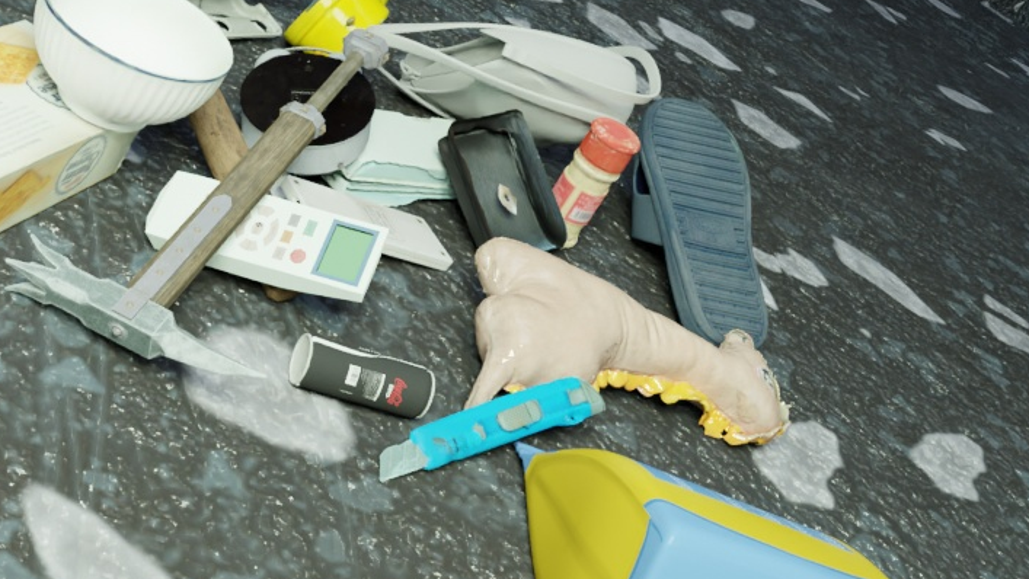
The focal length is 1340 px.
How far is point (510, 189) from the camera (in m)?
1.00
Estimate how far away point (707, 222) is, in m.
1.08
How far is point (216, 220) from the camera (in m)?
0.79
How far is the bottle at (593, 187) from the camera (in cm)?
105.0
